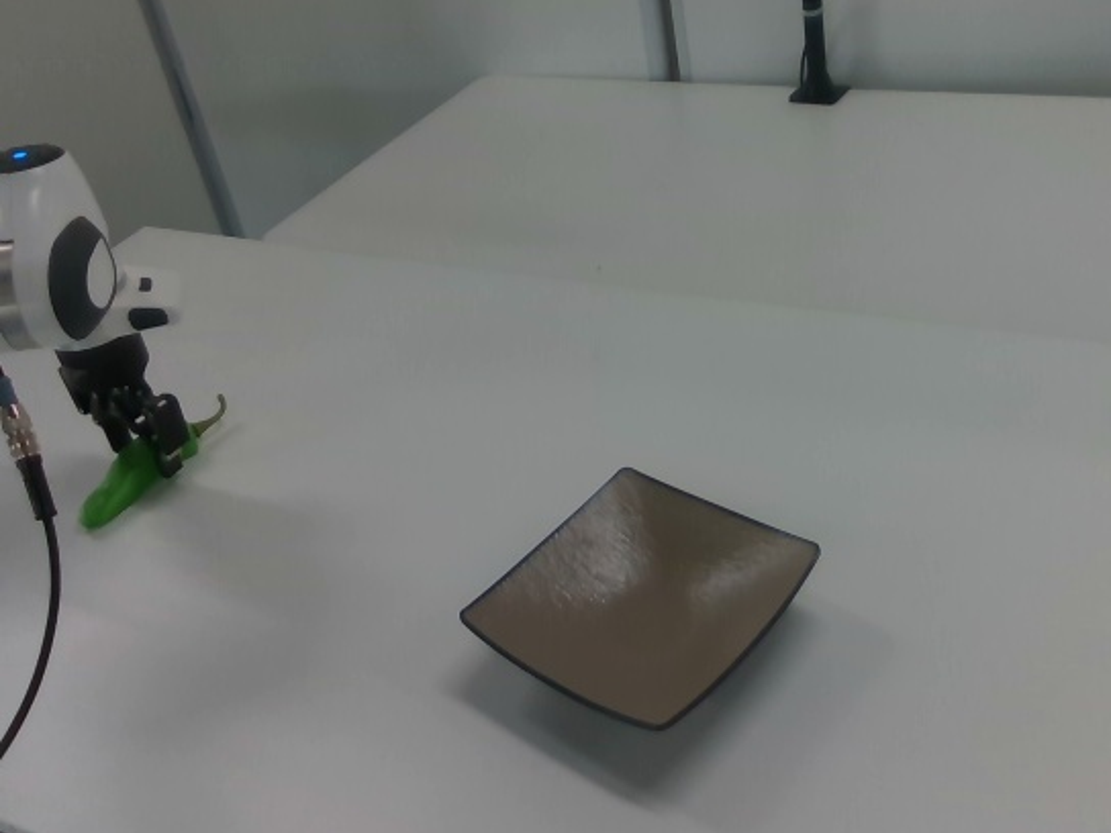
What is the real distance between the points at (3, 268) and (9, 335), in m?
0.055
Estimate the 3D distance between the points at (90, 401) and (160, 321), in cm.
14.7
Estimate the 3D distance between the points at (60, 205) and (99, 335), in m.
0.140
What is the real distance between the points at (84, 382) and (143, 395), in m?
0.053
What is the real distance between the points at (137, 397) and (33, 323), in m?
0.203
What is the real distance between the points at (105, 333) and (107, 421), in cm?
16.8
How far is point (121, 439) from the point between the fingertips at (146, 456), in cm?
3.7
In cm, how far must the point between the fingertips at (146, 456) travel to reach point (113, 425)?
4.5
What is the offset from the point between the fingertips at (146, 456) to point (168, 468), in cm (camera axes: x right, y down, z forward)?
3.5, 1.0, -3.0
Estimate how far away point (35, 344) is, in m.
1.006
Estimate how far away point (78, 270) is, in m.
0.998
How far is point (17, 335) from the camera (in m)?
0.991
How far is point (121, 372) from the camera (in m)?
1.155
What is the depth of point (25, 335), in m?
0.993
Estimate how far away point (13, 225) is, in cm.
99.6
